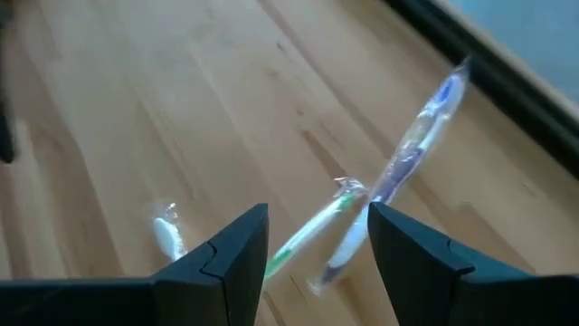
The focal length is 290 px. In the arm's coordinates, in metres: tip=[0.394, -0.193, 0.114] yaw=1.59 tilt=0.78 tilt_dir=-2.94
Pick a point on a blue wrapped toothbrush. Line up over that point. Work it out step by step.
Blue wrapped toothbrush: pixel (412, 148)
Going straight down, the gripper lands at: (337, 249)
Gap right in the image ~ 0.061 m
Gap up in the image ~ 0.074 m
Image right, in the arm's axes = (cos(yaw), sin(yaw)) = (cos(1.59), sin(1.59)) = (-0.019, 1.000)
Image up, in the arm's axes = (-sin(yaw), cos(yaw)) = (-1.000, -0.019)
Move = gap right * image right + gap up * image up = 0.061 * (-0.019, 1.000) + 0.074 * (-1.000, -0.019) = (-0.075, 0.060) m
Goal = tip + move = (0.394, -0.193) + (-0.075, 0.060) = (0.319, -0.133) m
Distance to move = sqrt((-0.075)**2 + 0.060**2) = 0.096 m
Lined up already (within 0.02 m)? 0.096 >= 0.02, so no
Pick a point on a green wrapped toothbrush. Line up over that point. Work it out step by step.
Green wrapped toothbrush: pixel (311, 225)
Going straight down, the gripper lands at: (337, 249)
Gap right in the image ~ -0.018 m
Gap up in the image ~ 0.017 m
Image right, in the arm's axes = (cos(yaw), sin(yaw)) = (cos(1.59), sin(1.59)) = (-0.019, 1.000)
Image up, in the arm's axes = (-sin(yaw), cos(yaw)) = (-1.000, -0.019)
Move = gap right * image right + gap up * image up = -0.018 * (-0.019, 1.000) + 0.017 * (-1.000, -0.019) = (-0.017, -0.018) m
Goal = tip + move = (0.394, -0.193) + (-0.017, -0.018) = (0.377, -0.211) m
Distance to move = sqrt((-0.017)**2 + (-0.018)**2) = 0.025 m
Lined up already (within 0.02 m)? 0.025 >= 0.02, so no
